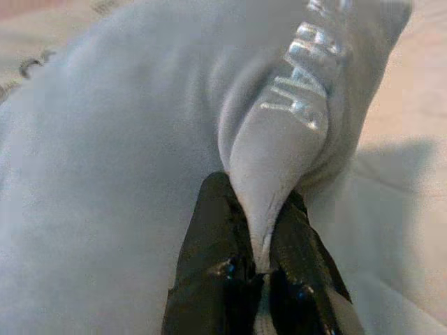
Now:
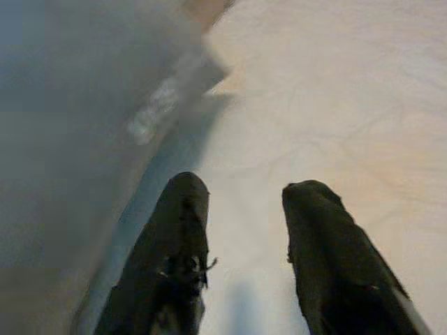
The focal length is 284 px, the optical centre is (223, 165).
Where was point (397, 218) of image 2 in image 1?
[391, 128]
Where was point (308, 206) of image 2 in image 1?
on the gripper
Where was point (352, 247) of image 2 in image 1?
on the gripper
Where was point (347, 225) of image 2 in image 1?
on the gripper
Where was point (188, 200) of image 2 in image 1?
on the gripper
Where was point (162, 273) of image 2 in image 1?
on the gripper
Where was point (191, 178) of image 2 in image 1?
on the gripper
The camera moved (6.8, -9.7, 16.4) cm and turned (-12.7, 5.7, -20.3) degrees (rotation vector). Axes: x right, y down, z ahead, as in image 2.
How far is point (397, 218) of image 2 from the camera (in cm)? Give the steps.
Same point in image 1: (391, 128)
Lens distortion: small
Without the rotation = (391, 128) rotated by (12.7, -5.7, 20.3) degrees = (373, 122)
Disparity in y = 122 − 218 = -96 px
Pixels from centre = 122 − 165 = -43 px
Depth = (focal length × move down − pixels from centre × move ahead) ÷ disparity = (284 × (-9.7) − (-43) × 16.4) ÷ (-96) = (-2754.8 − (-705.2)) ÷ (-96) = -2049.6 ÷ (-96) = 21.3 cm
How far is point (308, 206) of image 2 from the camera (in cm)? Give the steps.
Same point in image 1: it moves with the camera, so can't triangulate
Estimated depth ≈ 8.0 cm
